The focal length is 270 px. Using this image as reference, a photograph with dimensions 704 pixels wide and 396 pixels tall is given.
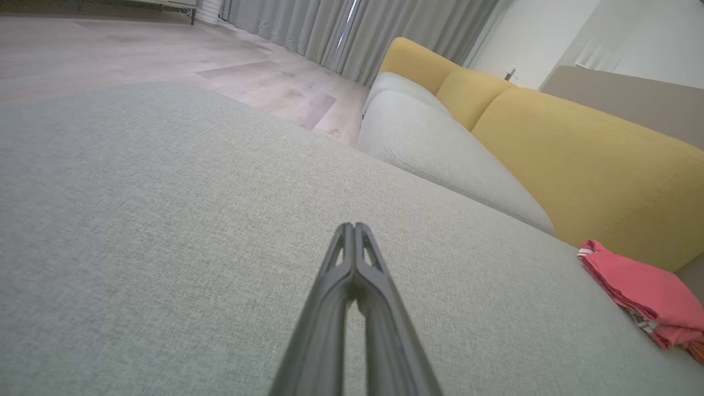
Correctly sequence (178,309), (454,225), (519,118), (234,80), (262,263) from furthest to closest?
(234,80) > (519,118) > (454,225) > (262,263) > (178,309)

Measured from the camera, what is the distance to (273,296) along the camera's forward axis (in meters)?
0.177

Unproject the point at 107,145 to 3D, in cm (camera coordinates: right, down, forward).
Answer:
(-21.3, -5.6, 22.7)

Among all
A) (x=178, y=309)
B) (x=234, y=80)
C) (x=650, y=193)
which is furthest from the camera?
(x=234, y=80)

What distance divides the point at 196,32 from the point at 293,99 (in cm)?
125.3

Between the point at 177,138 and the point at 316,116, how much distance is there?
153.7cm

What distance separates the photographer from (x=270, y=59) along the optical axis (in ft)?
8.118

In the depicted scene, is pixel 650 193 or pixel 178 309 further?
pixel 650 193

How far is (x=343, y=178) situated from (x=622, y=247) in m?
0.791

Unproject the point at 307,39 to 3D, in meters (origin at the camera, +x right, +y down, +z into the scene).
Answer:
(-0.552, -2.114, 3.291)

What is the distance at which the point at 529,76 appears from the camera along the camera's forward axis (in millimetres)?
1797

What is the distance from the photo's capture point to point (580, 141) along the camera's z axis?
2.746ft

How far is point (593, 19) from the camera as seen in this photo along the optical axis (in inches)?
56.03

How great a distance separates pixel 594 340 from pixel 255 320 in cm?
34.8

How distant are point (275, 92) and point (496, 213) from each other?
1.690 metres

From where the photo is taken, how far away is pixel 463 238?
12.89 inches

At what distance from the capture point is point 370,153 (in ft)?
2.544

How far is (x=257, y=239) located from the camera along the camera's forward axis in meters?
0.206

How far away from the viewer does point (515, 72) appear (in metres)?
2.011

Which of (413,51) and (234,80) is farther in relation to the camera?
(413,51)

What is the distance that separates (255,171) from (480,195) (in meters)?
0.578

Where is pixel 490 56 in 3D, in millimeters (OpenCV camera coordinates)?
(1351, -1493, 2573)

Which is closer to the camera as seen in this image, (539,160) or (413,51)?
(539,160)
